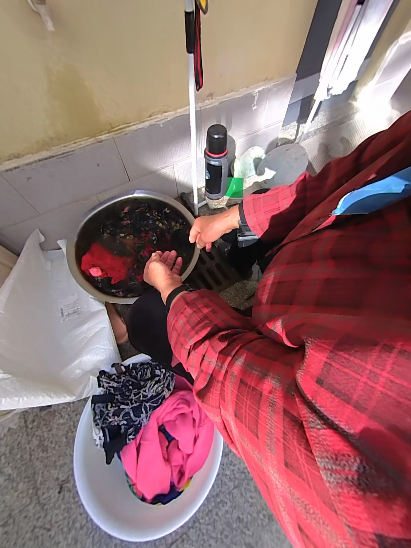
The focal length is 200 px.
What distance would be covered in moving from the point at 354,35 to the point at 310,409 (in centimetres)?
127.9

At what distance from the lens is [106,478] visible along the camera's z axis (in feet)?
1.753

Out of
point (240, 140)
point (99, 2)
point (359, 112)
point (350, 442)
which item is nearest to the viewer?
point (350, 442)

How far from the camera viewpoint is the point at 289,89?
43.03 inches

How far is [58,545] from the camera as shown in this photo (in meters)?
0.541

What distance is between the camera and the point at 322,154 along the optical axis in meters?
1.431

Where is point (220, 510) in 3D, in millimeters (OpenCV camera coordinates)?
(43, 686, 569)

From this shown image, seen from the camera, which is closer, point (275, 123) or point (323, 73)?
point (323, 73)

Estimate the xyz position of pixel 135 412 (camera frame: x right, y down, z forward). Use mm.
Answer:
(-197, 387, 548)

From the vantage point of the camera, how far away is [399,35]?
4.293 feet

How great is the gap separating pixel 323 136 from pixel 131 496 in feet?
7.489

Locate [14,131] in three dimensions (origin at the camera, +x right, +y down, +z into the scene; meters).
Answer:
(-0.591, -0.442, 0.608)

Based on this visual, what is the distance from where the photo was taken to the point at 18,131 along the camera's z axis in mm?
612

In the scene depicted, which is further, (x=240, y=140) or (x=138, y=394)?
(x=240, y=140)

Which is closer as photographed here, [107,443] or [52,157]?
[107,443]

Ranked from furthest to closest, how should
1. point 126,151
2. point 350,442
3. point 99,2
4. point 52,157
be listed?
point 126,151, point 52,157, point 99,2, point 350,442

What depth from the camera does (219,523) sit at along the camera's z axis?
0.557 meters

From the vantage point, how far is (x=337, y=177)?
0.261 meters

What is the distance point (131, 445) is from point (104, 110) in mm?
1085

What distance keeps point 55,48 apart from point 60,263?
74.3cm

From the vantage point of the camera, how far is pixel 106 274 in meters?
0.814

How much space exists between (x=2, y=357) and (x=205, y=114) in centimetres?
118.2

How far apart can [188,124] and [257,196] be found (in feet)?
2.467
